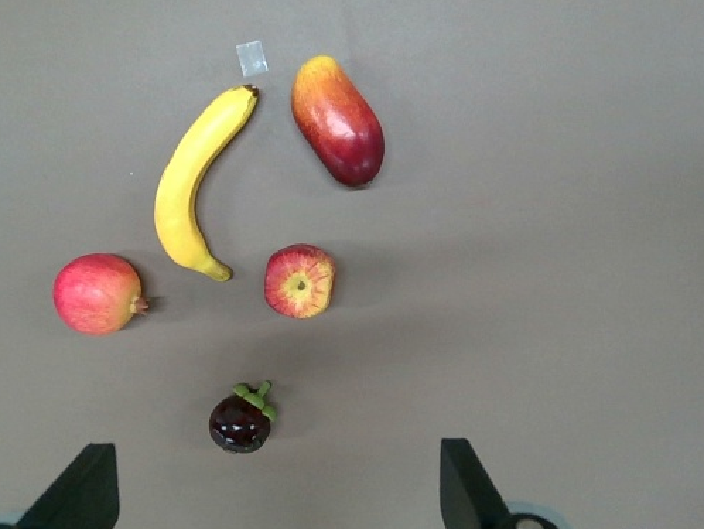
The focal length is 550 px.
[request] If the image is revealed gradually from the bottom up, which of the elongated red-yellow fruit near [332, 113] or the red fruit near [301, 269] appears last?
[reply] The elongated red-yellow fruit.
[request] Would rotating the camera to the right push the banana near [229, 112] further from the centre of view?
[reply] Yes.
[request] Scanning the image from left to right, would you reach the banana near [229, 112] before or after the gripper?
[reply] Before.
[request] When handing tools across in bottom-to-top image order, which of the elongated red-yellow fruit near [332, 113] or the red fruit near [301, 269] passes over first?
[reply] The red fruit.
